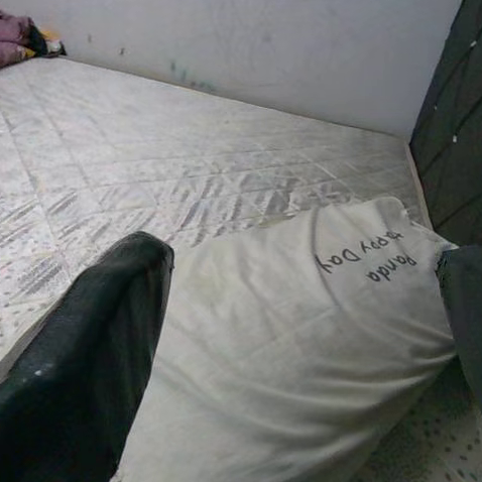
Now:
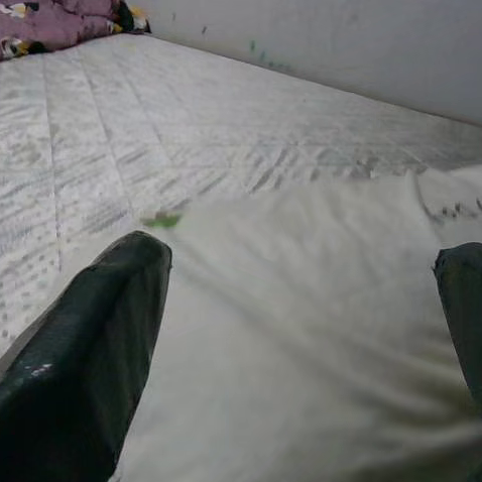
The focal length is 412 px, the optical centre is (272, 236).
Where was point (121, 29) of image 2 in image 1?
[34, 54]
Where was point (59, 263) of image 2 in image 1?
[1, 330]
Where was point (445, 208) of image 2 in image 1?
[333, 256]
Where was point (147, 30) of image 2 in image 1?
[62, 53]
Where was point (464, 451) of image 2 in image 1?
[344, 460]
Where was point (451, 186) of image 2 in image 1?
[343, 228]
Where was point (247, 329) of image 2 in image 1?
[171, 394]
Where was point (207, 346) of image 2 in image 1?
[140, 414]
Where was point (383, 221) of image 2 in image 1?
[282, 275]
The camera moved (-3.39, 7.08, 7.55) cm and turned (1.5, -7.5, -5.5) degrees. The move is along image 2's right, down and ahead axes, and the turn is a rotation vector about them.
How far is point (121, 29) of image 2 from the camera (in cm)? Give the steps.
Same point in image 1: (34, 54)
Lens distortion: small
With the camera's turn undone = (34, 54) rotated by (-1.5, 7.5, 5.5) degrees = (120, 59)
Shift in y = 59 - 29 = 30 px
Pixels from centre = 59 - 236 = -177 px
Depth = (focal length * move down - pixels from centre * move ahead) / shift = (412 * 7.08 - (-177) * 7.55) / 30 = (2916.96 - (-1336.35)) / 30 = 4253.31 / 30 = 141.8 cm
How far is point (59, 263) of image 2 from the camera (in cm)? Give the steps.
Same point in image 1: (1, 330)
Lens distortion: small
With the camera's turn undone = (1, 330) rotated by (-1.5, 7.5, 5.5) degrees = (64, 312)
Shift in y = 312 - 263 = 49 px
Pixels from centre = 312 - 236 = 76 px
Depth = (focal length * move down - pixels from centre * move ahead) / shift = (412 * 7.08 - 76 * 7.55) / 49 = (2916.96 - 573.8) / 49 = 2343.16 / 49 = 47.8 cm
